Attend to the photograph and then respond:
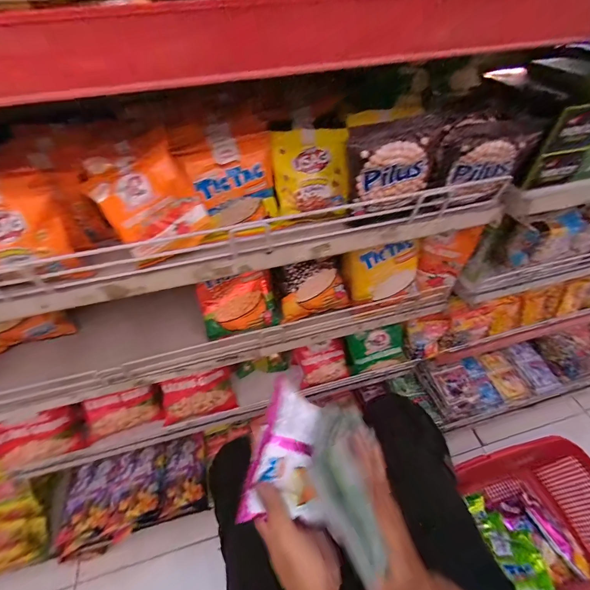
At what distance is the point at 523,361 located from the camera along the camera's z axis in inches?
37.04

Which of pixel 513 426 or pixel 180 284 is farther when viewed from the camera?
pixel 513 426

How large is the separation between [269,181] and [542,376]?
3.293 ft

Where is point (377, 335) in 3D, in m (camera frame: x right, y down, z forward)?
(0.179, 0.086, 0.666)

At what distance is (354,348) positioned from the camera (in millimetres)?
676

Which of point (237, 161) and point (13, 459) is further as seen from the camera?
point (13, 459)

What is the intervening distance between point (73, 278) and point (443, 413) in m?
0.88

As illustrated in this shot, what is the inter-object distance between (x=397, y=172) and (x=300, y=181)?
0.10 metres

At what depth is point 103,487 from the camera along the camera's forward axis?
2.518 ft

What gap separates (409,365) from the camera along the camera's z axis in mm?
735

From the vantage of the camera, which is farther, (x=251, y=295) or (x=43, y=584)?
(x=43, y=584)

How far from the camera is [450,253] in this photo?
477 millimetres

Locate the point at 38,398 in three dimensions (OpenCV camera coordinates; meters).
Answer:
(-0.375, 0.151, 0.459)

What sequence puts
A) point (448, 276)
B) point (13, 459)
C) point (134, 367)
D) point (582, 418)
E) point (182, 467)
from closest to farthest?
point (134, 367) → point (448, 276) → point (13, 459) → point (182, 467) → point (582, 418)

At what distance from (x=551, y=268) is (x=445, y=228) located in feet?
1.07

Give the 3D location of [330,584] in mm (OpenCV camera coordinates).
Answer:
(33, 262, 287)

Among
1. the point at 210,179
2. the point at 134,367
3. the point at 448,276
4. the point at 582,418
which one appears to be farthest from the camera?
the point at 582,418

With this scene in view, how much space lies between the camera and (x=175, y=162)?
1.026ft

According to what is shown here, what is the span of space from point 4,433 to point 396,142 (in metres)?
0.80

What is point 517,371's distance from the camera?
926 millimetres

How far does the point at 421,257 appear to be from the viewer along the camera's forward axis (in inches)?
19.59

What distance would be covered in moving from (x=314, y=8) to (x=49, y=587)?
5.419ft

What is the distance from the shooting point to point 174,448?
839 mm
